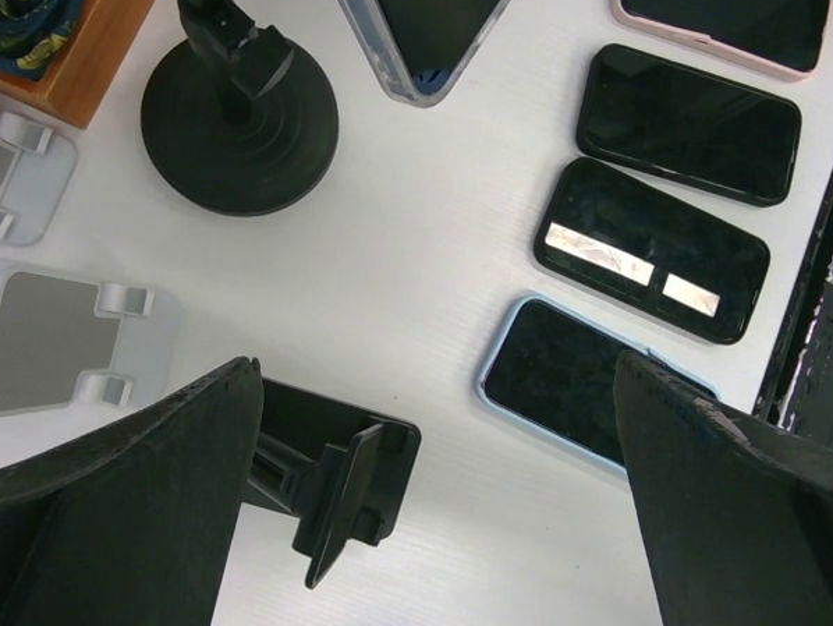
### Tell me the width of the dark phone @ <674, 123> in the real world.
I'd say 7.4 cm.

### how long the dark phone @ <674, 123> in real life
Roughly 15.1 cm.

### For the wooden tray and the pink-cased phone @ <691, 39>, whose distance to the camera is larger?
The pink-cased phone is farther.

